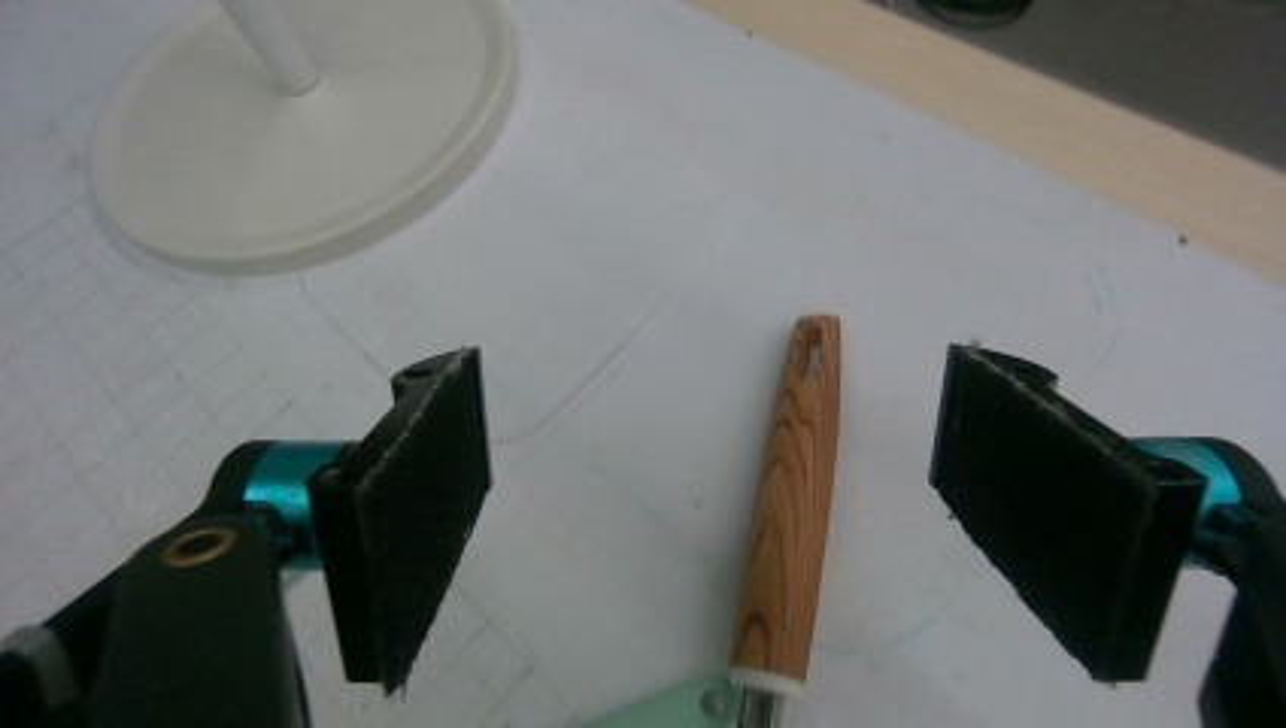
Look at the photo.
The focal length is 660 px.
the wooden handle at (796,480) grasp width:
0.02 metres
